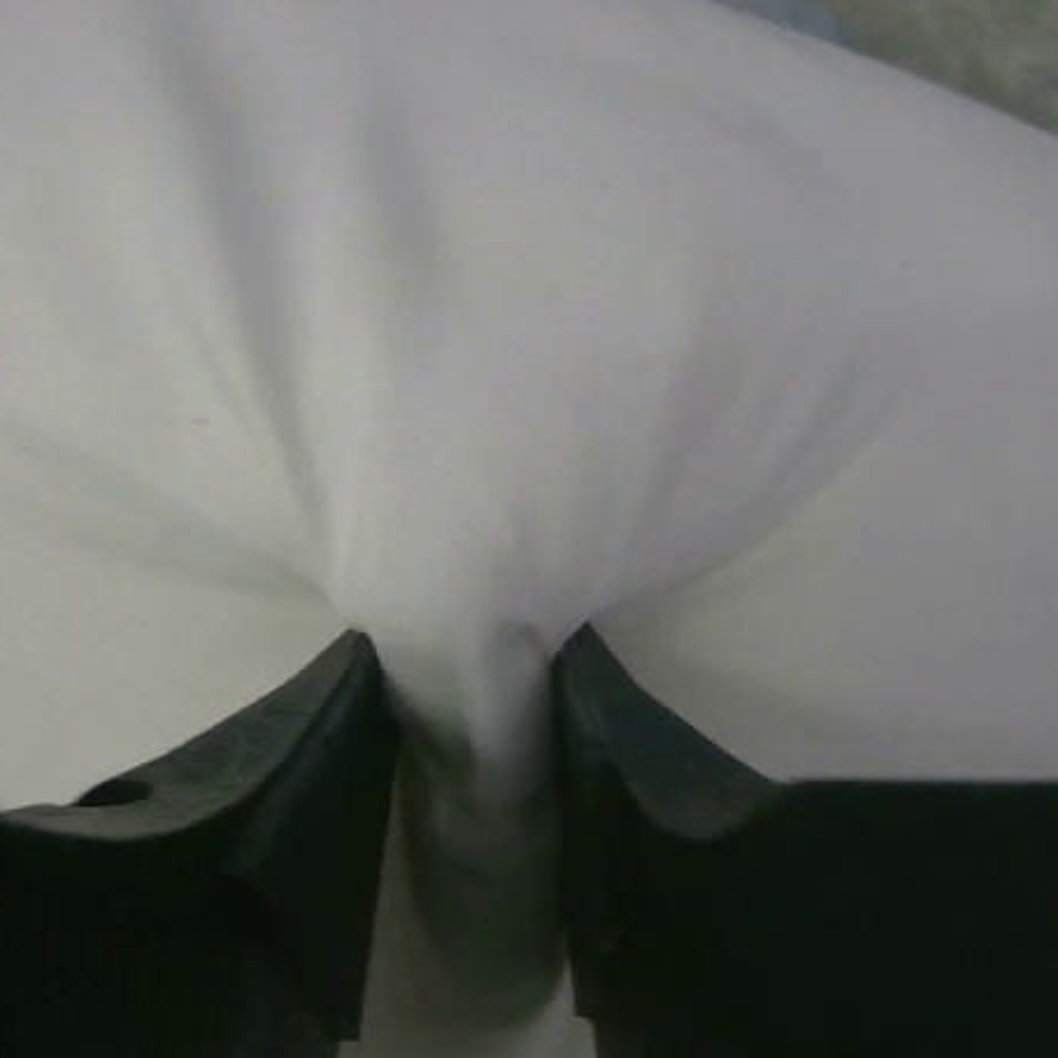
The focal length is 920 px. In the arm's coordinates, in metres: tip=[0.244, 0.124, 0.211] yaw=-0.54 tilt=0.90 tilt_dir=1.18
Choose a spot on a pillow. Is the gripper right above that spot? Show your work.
Pillow: pixel (489, 315)
Going straight down, the gripper lands at: (474, 629)
Error right in the picture ≈ -0.004 m
Error up in the picture ≈ 0.057 m
Picture right, in the arm's axes = (cos(yaw), sin(yaw)) = (cos(-0.54), sin(-0.54)) = (0.858, -0.514)
Picture up, in the arm's axes = (-sin(yaw), cos(yaw)) = (0.514, 0.858)
Move = error right * picture right + error up * picture up = -0.004 * (0.858, -0.514) + 0.057 * (0.514, 0.858) = (0.026, 0.051) m
Target = tip + move = (0.244, 0.124) + (0.026, 0.051) = (0.270, 0.175) m
Length of the move = sqrt(0.026^2 + 0.051^2) = 0.057 m
Lined up (within 0.02 m)? 0.057 >= 0.02, so no
